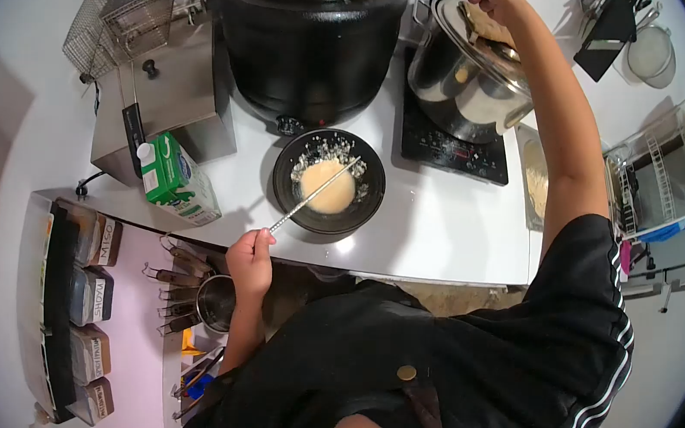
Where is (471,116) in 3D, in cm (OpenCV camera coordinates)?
(28.9, -21.2, 50.7)

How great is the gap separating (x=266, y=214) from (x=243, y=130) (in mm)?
192

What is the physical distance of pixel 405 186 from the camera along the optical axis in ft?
1.85

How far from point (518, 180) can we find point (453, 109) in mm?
274

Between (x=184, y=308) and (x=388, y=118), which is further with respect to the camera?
(x=388, y=118)

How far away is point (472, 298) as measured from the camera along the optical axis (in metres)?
1.35

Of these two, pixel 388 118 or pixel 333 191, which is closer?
pixel 333 191

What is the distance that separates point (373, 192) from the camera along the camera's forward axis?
475 mm

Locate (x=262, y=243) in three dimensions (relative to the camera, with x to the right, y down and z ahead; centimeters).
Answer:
(-11.1, 4.2, 35.5)

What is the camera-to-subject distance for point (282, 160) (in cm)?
44.6

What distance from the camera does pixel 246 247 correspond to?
0.35 m

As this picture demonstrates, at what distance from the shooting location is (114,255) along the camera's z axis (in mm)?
427

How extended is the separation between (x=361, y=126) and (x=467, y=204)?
298 mm

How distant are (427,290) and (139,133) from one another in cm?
138.9

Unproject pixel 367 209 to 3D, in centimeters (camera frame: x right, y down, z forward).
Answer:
(4.3, -0.7, 46.3)

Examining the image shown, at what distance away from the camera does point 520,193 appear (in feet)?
1.89

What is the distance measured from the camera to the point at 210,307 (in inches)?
21.71

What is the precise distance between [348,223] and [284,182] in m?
0.13

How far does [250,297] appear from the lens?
0.34m

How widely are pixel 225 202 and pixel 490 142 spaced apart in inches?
23.49
